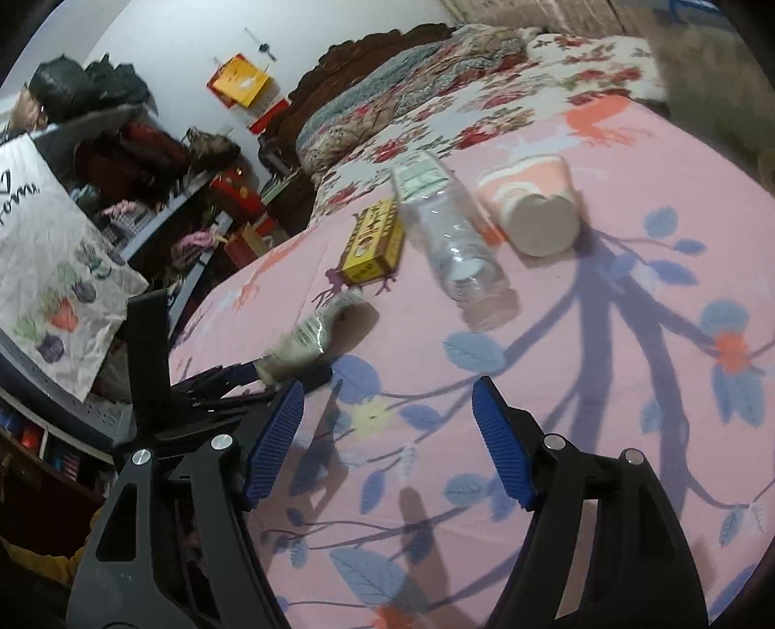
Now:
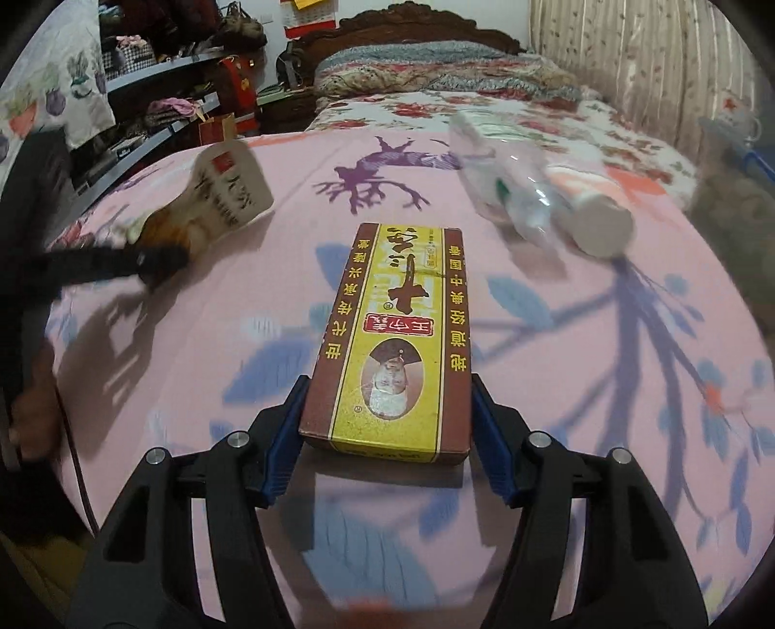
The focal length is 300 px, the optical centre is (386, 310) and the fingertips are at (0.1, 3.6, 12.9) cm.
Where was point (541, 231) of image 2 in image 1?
[473, 281]
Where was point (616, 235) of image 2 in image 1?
[562, 224]
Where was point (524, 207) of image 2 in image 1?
[442, 268]
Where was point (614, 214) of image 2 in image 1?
[546, 207]
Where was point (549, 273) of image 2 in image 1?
[499, 311]
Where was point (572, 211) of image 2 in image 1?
[503, 230]
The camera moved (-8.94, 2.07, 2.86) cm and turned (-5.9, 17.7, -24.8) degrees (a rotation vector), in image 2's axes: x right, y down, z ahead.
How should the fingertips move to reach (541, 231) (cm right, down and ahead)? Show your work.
In image 1: (473, 281)
Lens distortion: too large to triangulate
Depth ≈ 15.4 cm
Right of the camera ≈ 9.1 cm
Down from the camera ≈ -4.6 cm
Offset = (right, down, depth) − fingertips = (9.1, -4.6, 15.4) − (0.1, 3.6, 12.9) = (9.0, -8.2, 2.5) cm
Is that point where the fingertips would close? no
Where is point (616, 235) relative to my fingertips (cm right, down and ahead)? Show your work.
In image 1: (562, 224)
Lens distortion: too large to triangulate
Depth ≈ 16.2 cm
Right of the camera ≈ 16.4 cm
Down from the camera ≈ -5.4 cm
Offset = (right, down, depth) − fingertips = (16.4, -5.4, 16.2) − (0.1, 3.6, 12.9) = (16.3, -9.0, 3.3) cm
Is that point where the fingertips would close? no
